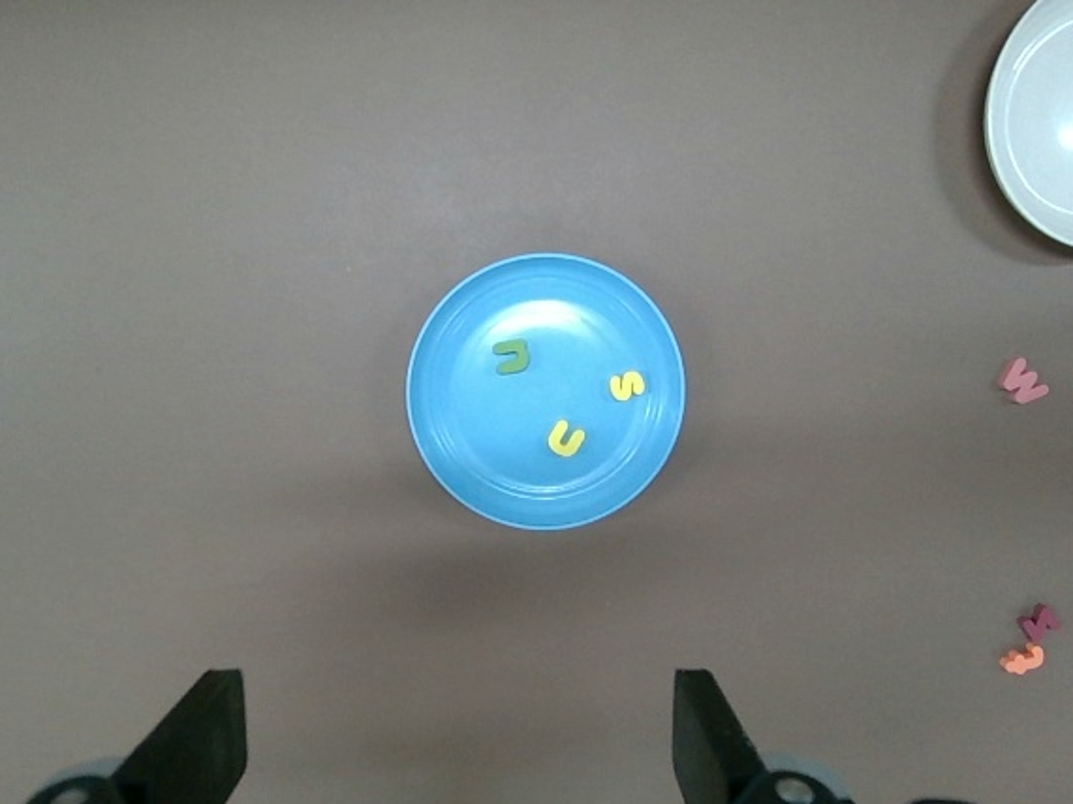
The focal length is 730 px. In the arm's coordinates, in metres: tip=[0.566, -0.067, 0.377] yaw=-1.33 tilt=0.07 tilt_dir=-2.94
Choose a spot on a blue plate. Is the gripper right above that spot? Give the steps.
Blue plate: pixel (545, 382)
Spot straight below the gripper: (495, 415)
Gap right in the picture ≈ 0.038 m
Gap up in the picture ≈ 0.024 m
Picture right, in the arm's axes = (cos(yaw), sin(yaw)) = (cos(-1.33), sin(-1.33)) = (0.238, -0.971)
Picture up, in the arm's axes = (-sin(yaw), cos(yaw)) = (0.971, 0.238)
Move = gap right × picture right + gap up × picture up = 0.038 × (0.238, -0.971) + 0.024 × (0.971, 0.238) = (0.032, -0.031) m
New position = tip + move = (0.566, -0.067) + (0.032, -0.031) = (0.598, -0.098) m
Distance to move = √(0.032² + (-0.031)²) = 0.045 m
Lined up (within 0.02 m)? 0.045 ≥ 0.02, so no
